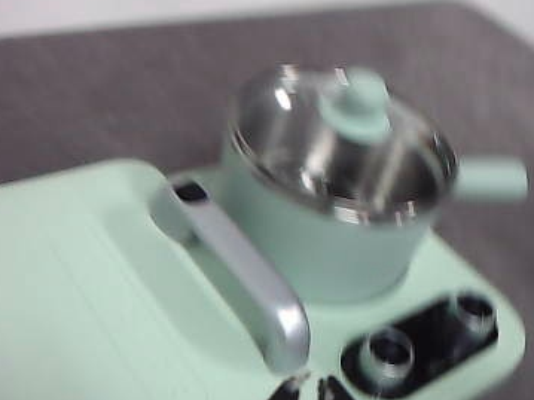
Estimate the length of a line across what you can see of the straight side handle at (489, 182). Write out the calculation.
Actual span ≈ 3.7 cm
Edges: (489, 201), (491, 156)
Apparent span = √((491 - 489)² + (201 - 156)²) = 45 px
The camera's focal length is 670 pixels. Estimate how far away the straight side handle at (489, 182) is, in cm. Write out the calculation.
Depth = focal length · actual span / apparent span = 670 · 3.7 / 45 = 55.1 cm
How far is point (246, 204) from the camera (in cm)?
42.5
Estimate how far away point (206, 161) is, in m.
0.626
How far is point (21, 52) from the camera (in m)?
0.680
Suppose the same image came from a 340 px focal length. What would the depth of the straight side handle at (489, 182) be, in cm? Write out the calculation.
Depth = focal length · actual span / apparent span = 340 · 3.7 / 45 = 28.0 cm
